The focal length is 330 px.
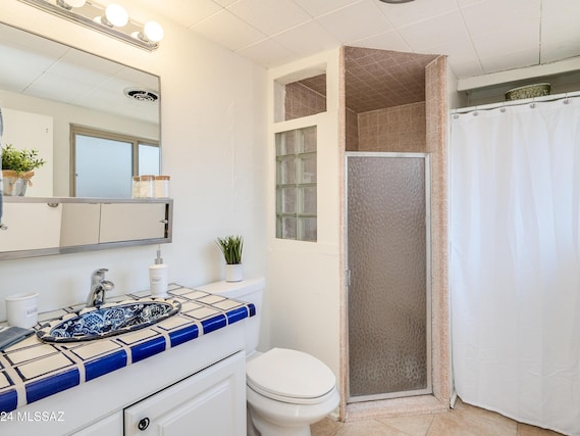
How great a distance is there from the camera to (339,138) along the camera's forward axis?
200 cm

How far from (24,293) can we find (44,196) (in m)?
0.36

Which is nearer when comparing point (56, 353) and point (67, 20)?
point (56, 353)

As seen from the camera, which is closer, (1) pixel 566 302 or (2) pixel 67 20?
(2) pixel 67 20

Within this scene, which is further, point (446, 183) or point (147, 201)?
point (446, 183)

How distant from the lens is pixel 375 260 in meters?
2.14

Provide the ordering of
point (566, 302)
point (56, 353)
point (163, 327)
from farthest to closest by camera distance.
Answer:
point (566, 302)
point (163, 327)
point (56, 353)

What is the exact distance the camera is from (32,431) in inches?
34.4

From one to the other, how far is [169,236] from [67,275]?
449mm

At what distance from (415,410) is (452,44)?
2.23m

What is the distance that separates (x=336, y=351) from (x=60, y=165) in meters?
1.74

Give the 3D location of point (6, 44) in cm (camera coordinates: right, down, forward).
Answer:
(-103, -63, 125)

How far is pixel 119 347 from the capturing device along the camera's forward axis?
40.0 inches

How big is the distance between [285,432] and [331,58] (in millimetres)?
2049

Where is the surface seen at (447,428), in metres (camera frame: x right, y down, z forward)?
(0.93, 1.24, 1.91)

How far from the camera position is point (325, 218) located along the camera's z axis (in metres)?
2.07

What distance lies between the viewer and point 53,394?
2.89ft

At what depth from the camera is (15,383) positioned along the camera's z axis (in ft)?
2.74

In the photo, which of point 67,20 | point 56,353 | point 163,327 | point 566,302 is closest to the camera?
point 56,353

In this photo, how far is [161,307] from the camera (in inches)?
55.8

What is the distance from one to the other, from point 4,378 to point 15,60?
1.11 m

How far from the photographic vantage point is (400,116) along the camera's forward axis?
121 inches

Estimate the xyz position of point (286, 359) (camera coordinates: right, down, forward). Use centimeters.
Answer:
(-1, 76, 176)
